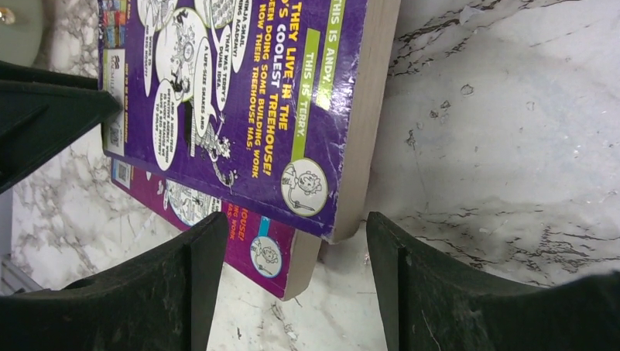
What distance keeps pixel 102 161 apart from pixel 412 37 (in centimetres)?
37.0

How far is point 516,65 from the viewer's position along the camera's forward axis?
0.152m

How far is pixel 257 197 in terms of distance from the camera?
6.11 inches

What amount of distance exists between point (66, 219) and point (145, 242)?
20.6 centimetres

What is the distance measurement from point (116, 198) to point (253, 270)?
26.1cm

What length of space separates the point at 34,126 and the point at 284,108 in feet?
0.524

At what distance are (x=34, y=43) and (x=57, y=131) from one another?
14.69 inches

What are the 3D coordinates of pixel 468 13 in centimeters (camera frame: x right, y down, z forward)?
(7.8, -8.0, 16.4)

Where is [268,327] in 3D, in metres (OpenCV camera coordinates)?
(-0.030, 0.110, 0.241)

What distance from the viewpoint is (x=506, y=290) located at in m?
0.063

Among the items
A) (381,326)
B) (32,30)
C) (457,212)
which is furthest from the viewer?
(32,30)

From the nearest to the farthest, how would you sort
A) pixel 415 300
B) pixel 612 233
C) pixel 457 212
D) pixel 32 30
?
pixel 415 300 → pixel 612 233 → pixel 457 212 → pixel 32 30

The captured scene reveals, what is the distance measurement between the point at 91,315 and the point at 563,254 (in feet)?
0.559

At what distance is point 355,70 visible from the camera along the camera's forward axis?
0.401 ft

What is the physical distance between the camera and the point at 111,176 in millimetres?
279

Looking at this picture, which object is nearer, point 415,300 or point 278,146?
point 415,300

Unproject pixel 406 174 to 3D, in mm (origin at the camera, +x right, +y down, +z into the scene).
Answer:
(53, 0, 182)

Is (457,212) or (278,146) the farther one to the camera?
(457,212)

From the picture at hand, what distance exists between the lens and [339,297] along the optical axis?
8.15 inches

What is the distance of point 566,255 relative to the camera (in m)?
0.142

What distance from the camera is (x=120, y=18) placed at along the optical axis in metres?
0.208

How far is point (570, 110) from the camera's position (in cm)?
14.1

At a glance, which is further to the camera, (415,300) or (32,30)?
(32,30)
